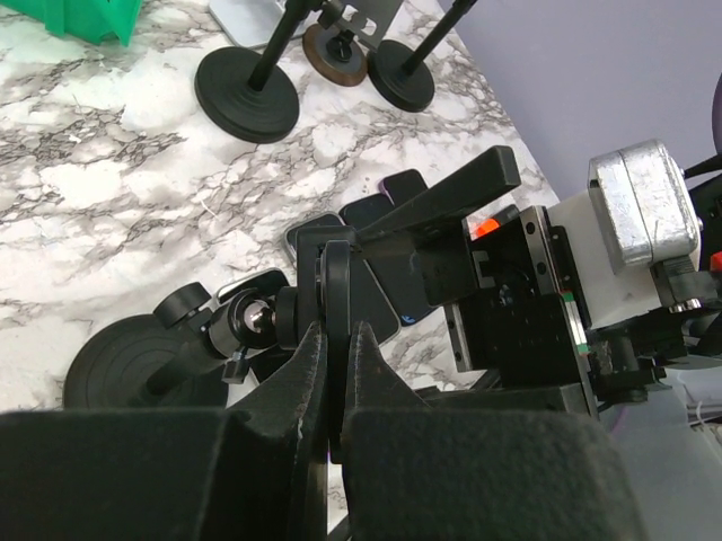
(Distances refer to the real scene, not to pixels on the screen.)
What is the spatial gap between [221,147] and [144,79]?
0.305 ft

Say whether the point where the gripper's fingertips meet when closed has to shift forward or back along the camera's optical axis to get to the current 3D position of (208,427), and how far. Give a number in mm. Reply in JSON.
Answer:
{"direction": "back", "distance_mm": 113}

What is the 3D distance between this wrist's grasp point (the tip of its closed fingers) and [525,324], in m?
0.102

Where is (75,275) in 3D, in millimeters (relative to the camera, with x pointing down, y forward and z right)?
(0, 336, -222)

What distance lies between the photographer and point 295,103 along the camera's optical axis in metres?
0.492

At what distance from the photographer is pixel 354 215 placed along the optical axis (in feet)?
1.606

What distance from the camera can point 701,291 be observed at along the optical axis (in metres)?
0.150

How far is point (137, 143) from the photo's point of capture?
1.299 feet

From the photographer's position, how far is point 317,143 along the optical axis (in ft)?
1.674

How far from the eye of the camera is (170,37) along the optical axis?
1.482 ft

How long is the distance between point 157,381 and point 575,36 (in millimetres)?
738

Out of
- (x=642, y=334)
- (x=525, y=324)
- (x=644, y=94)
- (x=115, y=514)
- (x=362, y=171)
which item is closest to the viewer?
(x=115, y=514)

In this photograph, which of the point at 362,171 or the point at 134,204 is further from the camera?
the point at 362,171

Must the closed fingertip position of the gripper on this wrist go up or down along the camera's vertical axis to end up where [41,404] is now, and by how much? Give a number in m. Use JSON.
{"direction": "down", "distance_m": 0.069}

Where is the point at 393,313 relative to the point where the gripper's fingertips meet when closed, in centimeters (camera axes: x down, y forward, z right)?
(2.2, 32.6, 3.7)

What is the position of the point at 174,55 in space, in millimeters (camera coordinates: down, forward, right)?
(-225, 446, -194)

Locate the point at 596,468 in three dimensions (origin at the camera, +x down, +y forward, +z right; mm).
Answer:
(14, 31, 16)

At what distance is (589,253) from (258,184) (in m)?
0.341

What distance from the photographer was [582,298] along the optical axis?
0.636 ft

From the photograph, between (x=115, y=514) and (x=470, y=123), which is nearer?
(x=115, y=514)

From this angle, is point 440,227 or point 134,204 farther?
point 134,204

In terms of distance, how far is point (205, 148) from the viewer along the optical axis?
1.414ft

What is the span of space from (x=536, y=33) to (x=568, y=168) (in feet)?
0.735

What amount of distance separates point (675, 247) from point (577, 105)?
665mm

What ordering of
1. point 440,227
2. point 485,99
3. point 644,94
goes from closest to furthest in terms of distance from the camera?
point 440,227, point 644,94, point 485,99

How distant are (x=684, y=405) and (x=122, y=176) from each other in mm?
896

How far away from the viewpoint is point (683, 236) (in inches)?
5.65
